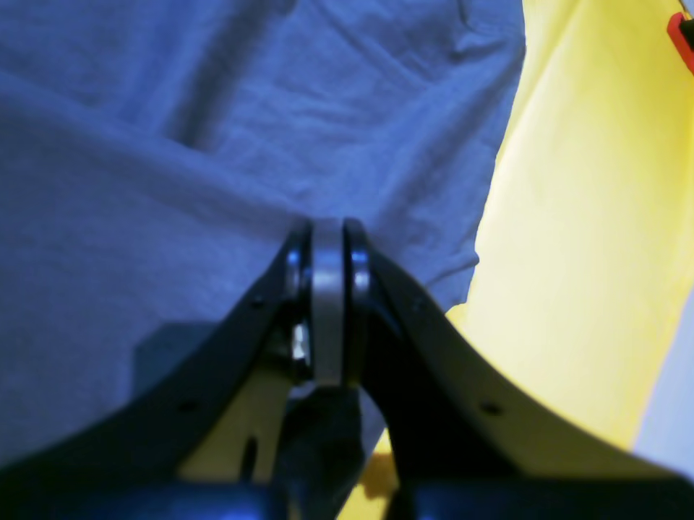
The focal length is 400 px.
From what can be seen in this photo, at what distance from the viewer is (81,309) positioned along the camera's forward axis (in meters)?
0.132

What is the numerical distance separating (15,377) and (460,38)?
25.5 cm

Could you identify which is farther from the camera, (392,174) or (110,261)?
(392,174)

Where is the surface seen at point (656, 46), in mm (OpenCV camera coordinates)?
(259, -179, 337)

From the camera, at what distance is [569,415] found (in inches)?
10.20

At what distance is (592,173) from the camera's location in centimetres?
28.4

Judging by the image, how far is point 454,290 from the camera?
0.215 m

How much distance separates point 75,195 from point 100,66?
0.048m

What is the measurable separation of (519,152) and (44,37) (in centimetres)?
24.0

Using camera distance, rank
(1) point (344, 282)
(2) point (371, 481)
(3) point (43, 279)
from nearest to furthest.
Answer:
(1) point (344, 282)
(3) point (43, 279)
(2) point (371, 481)

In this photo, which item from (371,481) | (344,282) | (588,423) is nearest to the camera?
(344,282)

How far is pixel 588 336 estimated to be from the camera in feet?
0.899

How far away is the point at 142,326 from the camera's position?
0.463 ft

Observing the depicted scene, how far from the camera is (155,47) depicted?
148 millimetres

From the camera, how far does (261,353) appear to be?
0.071 m

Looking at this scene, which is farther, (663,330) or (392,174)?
(663,330)

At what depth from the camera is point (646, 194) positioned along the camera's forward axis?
1.048 ft

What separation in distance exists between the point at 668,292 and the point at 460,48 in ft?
0.881

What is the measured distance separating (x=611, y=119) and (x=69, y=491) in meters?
0.366

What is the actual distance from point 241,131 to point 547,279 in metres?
0.205

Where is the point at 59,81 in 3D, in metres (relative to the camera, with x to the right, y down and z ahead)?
(-0.099, -0.062, 0.132)

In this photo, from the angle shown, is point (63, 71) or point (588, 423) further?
point (588, 423)

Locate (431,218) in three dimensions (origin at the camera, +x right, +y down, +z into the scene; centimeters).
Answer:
(4.4, -2.2, 21.0)
